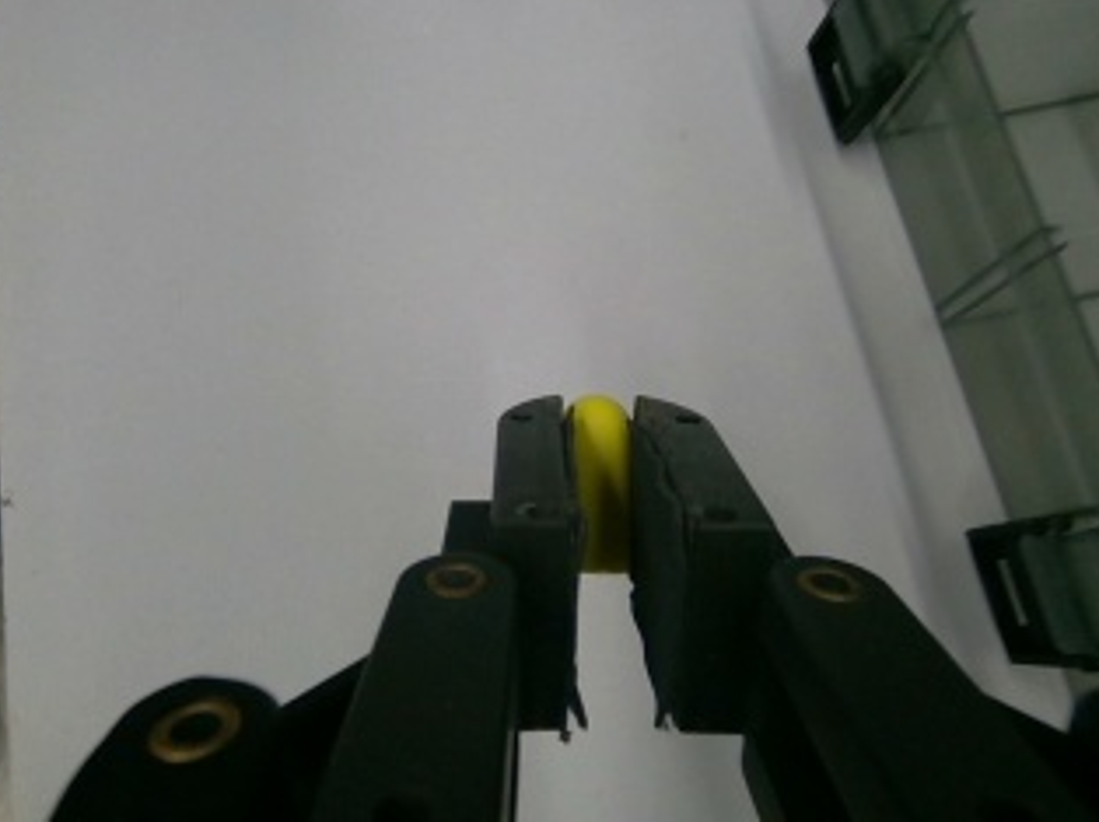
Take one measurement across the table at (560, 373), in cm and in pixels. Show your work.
Physical size ~ 21.7 cm
Opposite edges: (2, 400), (943, 355)
Size in the image = sqrt((943 - 2)**2 + (400 - 355)**2) = 942 px
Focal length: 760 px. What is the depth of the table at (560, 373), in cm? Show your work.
Distance = focal length * physical size / size in the image = 760 * 21.7 / 942 = 17.5 cm
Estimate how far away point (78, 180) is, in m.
0.19
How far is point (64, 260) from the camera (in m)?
0.18
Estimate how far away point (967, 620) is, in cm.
15.6
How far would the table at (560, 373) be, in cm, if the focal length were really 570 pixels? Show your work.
Distance = focal length * physical size / size in the image = 570 * 21.7 / 942 = 13.1 cm
